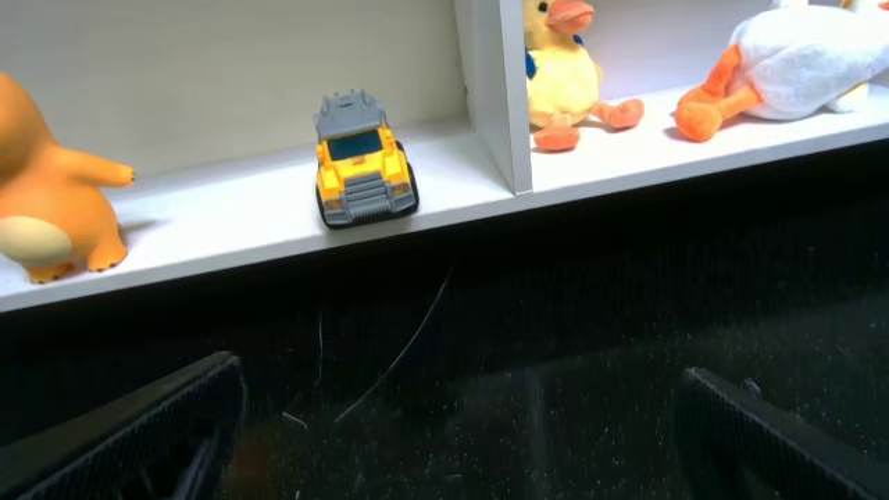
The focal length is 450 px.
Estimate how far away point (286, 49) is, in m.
0.42
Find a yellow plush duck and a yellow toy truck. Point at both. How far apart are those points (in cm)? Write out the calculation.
Yellow plush duck: pixel (563, 70), depth ≈ 34.1 cm
Yellow toy truck: pixel (366, 192), depth ≈ 26.6 cm
Gap in the image plane ≈ 17.2 cm
Depth gap = 34.1 − 26.6 = 7.5 cm
Distance = √(gap in the image plane² + depth gap²) = √(17.2² + 7.5²) = 18.8 cm
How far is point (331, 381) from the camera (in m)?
0.32
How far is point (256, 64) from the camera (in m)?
0.42
